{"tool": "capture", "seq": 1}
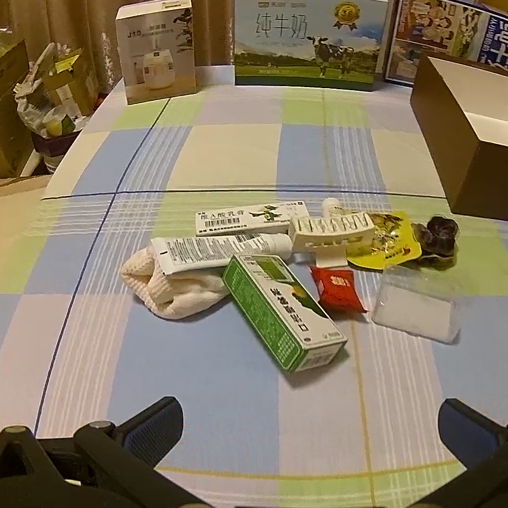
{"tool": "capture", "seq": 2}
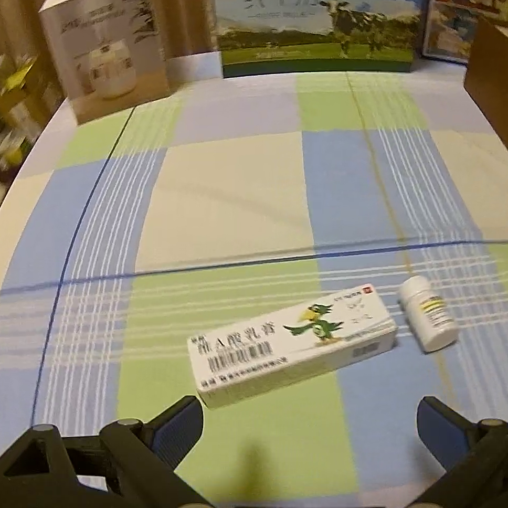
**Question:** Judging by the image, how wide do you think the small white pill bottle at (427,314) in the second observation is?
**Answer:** Probably around 2.8 cm.

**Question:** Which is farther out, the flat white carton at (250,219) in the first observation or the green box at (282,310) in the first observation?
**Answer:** The flat white carton, I'd say.

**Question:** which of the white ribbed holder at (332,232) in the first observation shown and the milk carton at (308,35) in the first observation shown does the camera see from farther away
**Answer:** My answer is the milk carton.

